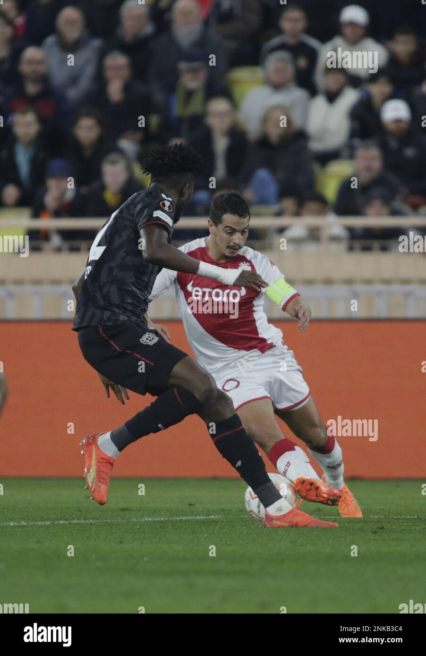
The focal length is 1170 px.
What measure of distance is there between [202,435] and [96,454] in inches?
157

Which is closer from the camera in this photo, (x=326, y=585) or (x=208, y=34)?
(x=326, y=585)

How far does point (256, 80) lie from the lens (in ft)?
50.0

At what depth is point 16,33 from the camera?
638 inches

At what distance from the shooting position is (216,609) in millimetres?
4223

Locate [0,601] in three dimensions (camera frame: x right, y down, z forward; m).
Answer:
(-0.79, 1.02, 4.37)

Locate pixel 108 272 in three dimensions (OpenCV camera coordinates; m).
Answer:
(-0.58, -0.31, 6.56)

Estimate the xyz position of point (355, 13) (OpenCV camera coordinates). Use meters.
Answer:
(1.79, -3.94, 14.67)

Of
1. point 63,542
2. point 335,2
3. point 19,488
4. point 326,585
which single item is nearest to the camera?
point 326,585

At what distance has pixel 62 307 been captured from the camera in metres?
11.1

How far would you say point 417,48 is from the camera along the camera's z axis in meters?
14.9

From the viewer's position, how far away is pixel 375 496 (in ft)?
30.3

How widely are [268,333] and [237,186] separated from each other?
5.52 m

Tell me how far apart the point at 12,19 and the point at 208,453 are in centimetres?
816

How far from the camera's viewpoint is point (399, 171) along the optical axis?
1362cm

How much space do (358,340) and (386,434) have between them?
35.4 inches

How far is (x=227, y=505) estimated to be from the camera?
334 inches

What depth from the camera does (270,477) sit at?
716 centimetres

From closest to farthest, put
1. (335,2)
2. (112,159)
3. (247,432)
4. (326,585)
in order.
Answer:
(326,585) → (247,432) → (112,159) → (335,2)

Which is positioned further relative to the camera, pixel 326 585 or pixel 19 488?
pixel 19 488

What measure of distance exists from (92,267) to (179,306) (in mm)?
1391

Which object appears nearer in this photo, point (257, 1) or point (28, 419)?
point (28, 419)

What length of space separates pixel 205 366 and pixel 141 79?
26.9 feet
